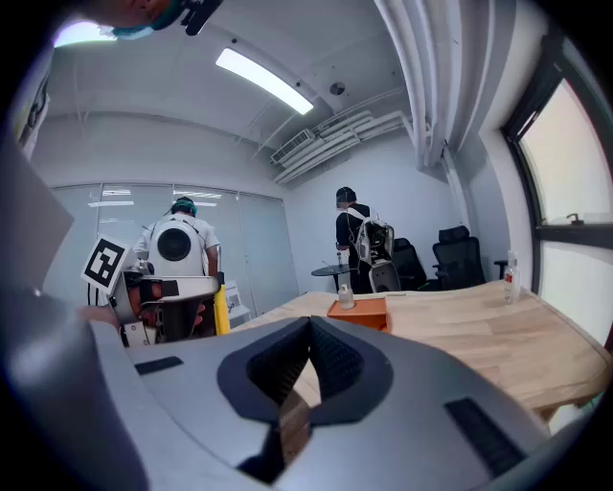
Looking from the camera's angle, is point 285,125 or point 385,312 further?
point 285,125

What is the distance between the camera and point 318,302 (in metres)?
0.923

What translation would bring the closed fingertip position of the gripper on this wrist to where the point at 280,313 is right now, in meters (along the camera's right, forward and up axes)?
(-0.172, 0.726, -0.369)

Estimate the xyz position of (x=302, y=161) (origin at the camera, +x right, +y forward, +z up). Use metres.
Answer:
(-0.130, 2.485, 1.556)

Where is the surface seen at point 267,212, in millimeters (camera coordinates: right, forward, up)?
(-849, 2857, 661)

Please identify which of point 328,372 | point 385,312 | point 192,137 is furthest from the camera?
point 192,137

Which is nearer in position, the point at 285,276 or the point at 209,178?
the point at 209,178

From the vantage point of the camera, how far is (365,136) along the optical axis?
6.302 ft

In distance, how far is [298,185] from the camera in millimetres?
3180

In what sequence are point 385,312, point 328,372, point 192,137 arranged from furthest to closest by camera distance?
point 192,137
point 385,312
point 328,372

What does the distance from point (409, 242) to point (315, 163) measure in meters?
2.128

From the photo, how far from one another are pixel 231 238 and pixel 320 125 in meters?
2.466

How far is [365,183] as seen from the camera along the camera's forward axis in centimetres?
230.9

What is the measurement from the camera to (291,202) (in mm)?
3277

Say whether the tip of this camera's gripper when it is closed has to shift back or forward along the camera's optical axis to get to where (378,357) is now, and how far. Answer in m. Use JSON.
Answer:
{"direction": "back", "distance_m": 0.048}

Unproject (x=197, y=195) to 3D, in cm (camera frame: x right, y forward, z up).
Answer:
(-176.6, 189.3, 78.6)

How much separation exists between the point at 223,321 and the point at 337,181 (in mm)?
2855

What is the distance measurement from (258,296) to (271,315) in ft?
5.965

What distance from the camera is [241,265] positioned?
230.9 centimetres

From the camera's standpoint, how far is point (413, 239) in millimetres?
1918

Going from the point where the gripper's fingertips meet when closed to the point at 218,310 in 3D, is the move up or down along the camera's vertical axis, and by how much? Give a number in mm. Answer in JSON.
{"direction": "down", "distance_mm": 39}

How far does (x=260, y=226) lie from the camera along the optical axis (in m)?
2.685

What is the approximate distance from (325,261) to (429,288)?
1.863 m

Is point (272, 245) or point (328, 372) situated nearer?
point (328, 372)

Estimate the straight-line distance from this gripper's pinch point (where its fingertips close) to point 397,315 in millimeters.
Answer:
638

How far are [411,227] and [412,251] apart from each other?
0.408 m

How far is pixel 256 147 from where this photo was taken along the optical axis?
2.747m
